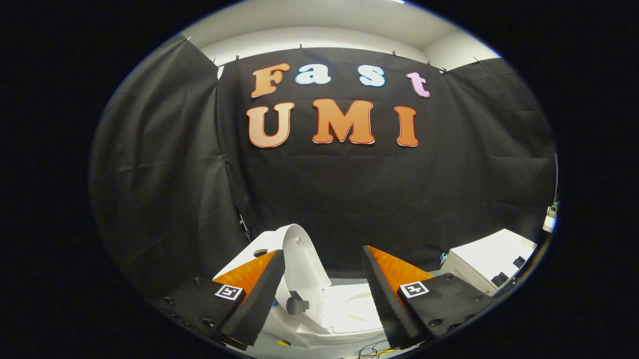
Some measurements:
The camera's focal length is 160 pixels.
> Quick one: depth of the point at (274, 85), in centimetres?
93.9 centimetres from the camera.
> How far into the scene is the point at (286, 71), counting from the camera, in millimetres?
Looks like 927 millimetres.
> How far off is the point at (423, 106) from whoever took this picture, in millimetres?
It's roughly 976 millimetres from the lens.
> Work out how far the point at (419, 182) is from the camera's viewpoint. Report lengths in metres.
Approximately 1.031 metres.
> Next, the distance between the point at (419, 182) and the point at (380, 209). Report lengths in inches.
14.3 inches
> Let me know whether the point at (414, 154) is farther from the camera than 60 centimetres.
Yes
